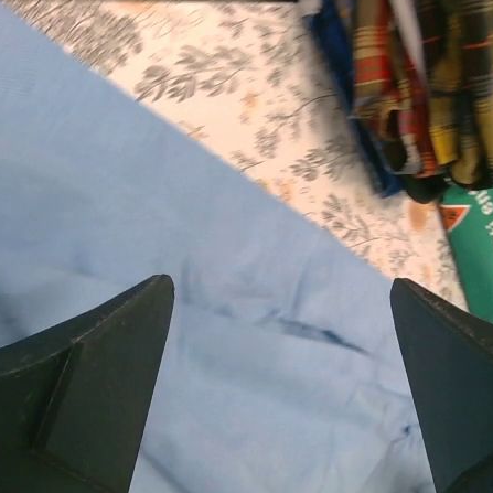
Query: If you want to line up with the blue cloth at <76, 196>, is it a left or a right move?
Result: left
